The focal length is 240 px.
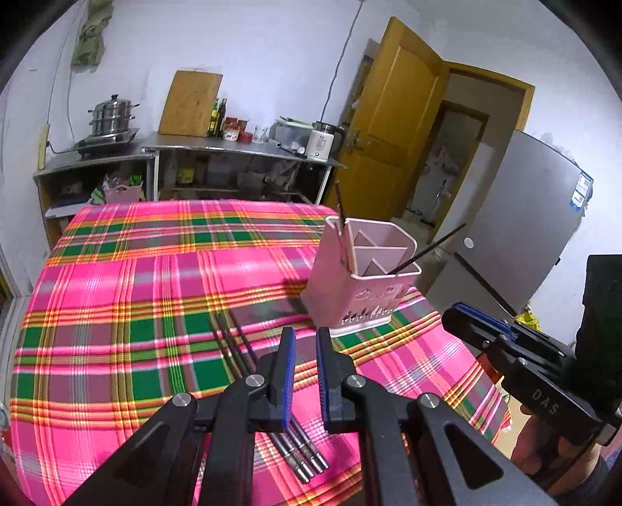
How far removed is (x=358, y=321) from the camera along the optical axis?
0.352 m

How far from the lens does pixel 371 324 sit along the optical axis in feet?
1.234

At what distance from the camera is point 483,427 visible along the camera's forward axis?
248mm

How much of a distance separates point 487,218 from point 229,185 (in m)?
1.560

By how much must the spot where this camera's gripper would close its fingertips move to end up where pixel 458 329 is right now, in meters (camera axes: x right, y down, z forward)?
(0.103, 0.004, 0.005)

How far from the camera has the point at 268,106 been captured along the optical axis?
4.422ft

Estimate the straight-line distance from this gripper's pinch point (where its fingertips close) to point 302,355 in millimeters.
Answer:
183

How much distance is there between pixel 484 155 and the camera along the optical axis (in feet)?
6.723

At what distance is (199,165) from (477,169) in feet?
9.763

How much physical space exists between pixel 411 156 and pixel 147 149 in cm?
192.6

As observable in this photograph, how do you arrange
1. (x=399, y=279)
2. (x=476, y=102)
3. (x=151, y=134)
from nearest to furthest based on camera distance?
1. (x=399, y=279)
2. (x=151, y=134)
3. (x=476, y=102)

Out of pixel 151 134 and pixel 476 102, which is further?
pixel 476 102

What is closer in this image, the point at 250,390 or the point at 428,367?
the point at 250,390

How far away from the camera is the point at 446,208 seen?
8.936 feet

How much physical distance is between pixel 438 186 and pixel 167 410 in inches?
170.09

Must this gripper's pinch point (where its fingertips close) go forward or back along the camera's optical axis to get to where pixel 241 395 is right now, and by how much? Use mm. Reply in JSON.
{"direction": "back", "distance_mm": 60}

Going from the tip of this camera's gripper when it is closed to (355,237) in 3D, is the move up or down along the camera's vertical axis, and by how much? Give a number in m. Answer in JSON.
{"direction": "up", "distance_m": 0.090}

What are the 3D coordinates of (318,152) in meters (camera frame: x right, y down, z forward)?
(0.063, -0.706, 1.290)

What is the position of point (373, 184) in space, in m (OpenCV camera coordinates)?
(0.515, -0.695, 1.764)

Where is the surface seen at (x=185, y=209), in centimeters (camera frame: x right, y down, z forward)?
(-29.6, -15.2, 50.8)

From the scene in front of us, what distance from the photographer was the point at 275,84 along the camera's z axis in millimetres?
1249

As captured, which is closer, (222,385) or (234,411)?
(234,411)

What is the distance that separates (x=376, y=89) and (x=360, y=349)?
1634mm

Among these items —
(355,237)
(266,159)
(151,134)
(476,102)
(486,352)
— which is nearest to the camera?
(486,352)

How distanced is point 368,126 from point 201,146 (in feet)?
3.578

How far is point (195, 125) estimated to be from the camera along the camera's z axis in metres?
1.156

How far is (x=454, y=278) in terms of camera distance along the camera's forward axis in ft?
3.604
